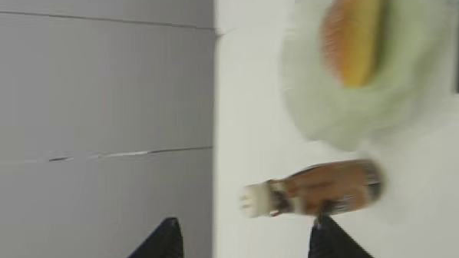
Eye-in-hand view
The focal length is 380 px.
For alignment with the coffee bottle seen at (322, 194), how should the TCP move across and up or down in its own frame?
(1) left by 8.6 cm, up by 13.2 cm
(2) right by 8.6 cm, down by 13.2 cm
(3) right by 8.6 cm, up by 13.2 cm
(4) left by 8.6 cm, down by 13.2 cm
(2)
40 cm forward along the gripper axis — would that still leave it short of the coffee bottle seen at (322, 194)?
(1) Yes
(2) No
(2)
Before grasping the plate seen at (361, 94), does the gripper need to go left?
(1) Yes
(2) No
(2)
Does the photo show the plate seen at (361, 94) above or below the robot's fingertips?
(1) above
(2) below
(1)
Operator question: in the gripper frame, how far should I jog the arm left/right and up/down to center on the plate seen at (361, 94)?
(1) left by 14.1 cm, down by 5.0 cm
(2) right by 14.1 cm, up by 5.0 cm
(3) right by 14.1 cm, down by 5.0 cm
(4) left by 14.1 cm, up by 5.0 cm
(3)
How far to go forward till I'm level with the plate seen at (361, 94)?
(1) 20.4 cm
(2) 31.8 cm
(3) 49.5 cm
(2)
